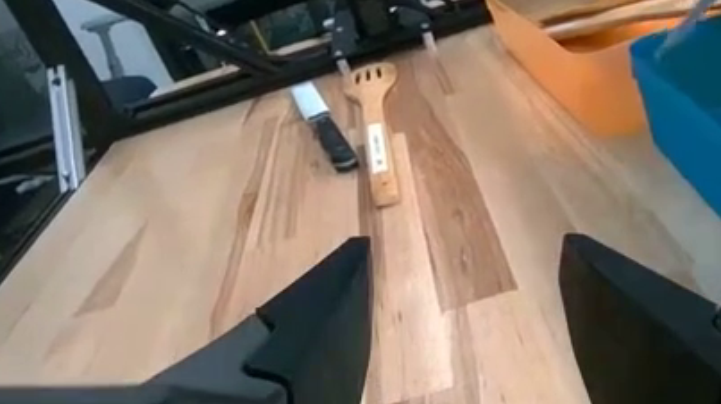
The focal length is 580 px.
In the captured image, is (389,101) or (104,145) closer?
(389,101)

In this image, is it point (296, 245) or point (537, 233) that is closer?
point (537, 233)

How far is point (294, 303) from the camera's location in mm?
79

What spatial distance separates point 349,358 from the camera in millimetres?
86

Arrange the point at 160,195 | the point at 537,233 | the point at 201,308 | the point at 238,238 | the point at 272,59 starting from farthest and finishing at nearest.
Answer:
the point at 272,59 → the point at 160,195 → the point at 238,238 → the point at 201,308 → the point at 537,233

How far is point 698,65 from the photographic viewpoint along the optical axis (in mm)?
359

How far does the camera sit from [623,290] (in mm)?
79

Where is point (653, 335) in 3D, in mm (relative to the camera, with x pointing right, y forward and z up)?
(37, 71, -17)

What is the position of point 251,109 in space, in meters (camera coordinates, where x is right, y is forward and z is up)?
(-0.128, 0.698, 0.110)

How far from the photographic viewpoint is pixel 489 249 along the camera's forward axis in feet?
1.140

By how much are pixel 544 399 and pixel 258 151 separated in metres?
0.404

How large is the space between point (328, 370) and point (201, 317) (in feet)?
1.105

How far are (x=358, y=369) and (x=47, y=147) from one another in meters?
0.786

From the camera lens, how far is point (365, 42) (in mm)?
706

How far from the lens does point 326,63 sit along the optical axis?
711 mm

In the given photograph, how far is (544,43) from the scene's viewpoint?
1.386 feet

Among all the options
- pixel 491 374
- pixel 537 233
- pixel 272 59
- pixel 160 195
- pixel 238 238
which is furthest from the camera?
pixel 272 59

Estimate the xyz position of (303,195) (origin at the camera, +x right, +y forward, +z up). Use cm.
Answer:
(-4.5, 48.1, 0.6)

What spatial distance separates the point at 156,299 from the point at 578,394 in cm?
29.7

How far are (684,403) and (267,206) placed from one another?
0.436m

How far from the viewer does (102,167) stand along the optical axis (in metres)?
0.696

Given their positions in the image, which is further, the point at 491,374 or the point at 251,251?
the point at 251,251

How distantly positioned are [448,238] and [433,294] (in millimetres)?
49
